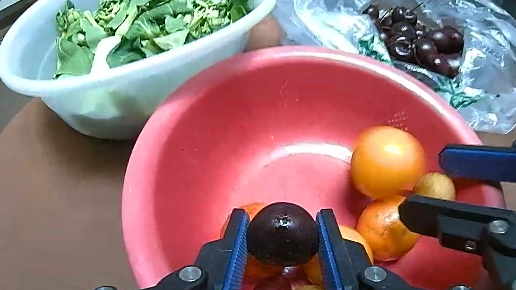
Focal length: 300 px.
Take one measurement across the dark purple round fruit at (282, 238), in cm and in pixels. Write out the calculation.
Physical span ≈ 2.6 cm
Edges: (282, 202), (282, 266)
Span in pixels = 266 − 202 = 64 px
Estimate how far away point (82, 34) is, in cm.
19.4
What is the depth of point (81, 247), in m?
0.15
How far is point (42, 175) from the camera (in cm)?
17.5
